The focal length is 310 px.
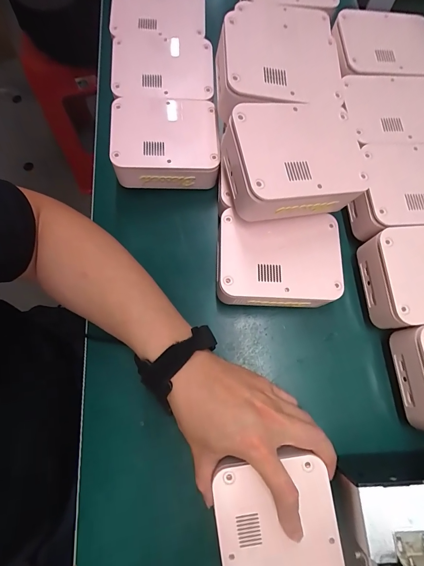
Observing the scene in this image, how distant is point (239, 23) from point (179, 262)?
259 mm

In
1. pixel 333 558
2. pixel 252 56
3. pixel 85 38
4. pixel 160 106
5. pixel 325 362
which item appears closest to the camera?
pixel 333 558

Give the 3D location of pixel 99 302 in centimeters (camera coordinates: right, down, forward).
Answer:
(-10.6, 1.9, 29.2)

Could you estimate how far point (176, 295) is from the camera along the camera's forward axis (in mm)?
393

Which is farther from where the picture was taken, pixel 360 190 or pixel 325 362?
pixel 325 362

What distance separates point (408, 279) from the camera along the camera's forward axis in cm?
30.1

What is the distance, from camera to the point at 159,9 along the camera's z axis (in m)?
0.41

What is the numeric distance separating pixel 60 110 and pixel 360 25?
3.219ft

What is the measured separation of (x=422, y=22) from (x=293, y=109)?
0.894 feet

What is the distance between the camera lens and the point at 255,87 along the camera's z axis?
300 mm

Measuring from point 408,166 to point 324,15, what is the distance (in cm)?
24.0

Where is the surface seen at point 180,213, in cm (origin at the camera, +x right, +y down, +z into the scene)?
(-4.3, -9.2, 41.4)

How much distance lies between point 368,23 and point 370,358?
41.0 cm

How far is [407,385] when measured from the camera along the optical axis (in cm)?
30.2

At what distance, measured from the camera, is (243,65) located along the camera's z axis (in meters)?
0.30

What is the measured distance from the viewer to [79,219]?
0.33m

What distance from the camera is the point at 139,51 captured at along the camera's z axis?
0.40m

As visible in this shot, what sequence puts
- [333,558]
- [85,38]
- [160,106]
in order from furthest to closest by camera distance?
[85,38], [160,106], [333,558]

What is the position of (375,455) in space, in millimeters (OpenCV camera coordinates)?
(163, 172, 309)

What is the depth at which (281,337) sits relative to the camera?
349 mm

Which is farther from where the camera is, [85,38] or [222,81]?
[85,38]

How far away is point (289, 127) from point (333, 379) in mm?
262

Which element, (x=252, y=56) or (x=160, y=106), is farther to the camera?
(x=160, y=106)
